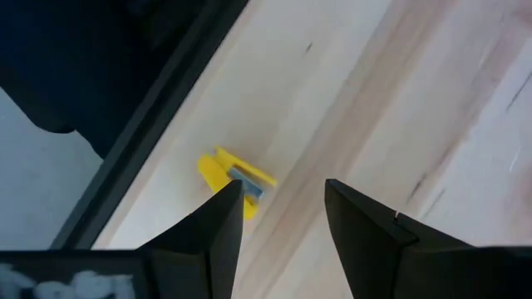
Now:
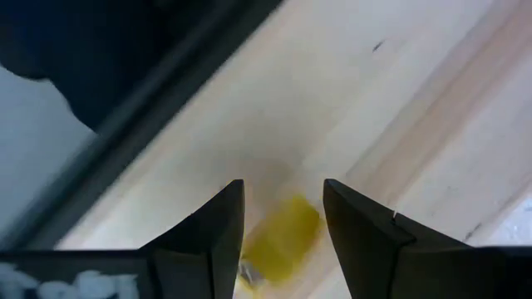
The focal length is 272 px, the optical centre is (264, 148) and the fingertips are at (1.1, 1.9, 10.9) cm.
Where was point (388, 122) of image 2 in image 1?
[329, 107]
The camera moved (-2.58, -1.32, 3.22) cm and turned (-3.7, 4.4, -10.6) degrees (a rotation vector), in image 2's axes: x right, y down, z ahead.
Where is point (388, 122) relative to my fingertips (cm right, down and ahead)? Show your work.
Match in image 1: (329, 107)
Lens distortion: small
Without the rotation = (329, 107) rotated by (3.7, -4.4, 10.6) degrees = (316, 100)
Shift in x = 316 - 388 = -72 px
Pixels from centre = 316 - 264 = 52 px
Depth = (focal length × move right - pixels from centre × move ahead) / shift = (272 × (-2.58) - 52 × 3.22) / (-72) = (-701.76 - 167.44) / (-72) = -869.2 / (-72) = 12.1 cm
Right of the camera = (x - centre x) × depth / focal length = (388 - 264) × 12.1 / 272 = 5.5 cm
Down from the camera = (y - centre y) × depth / focal length = (122 - 148) × 12.1 / 272 = -1.2 cm
From the fingertips = (right, down, depth) - fingertips = (5.5, -1.2, 12.1) - (1.1, 1.9, 10.9) = (4.4, -3.1, 1.2) cm
Would closing now pinch that exact spot? no
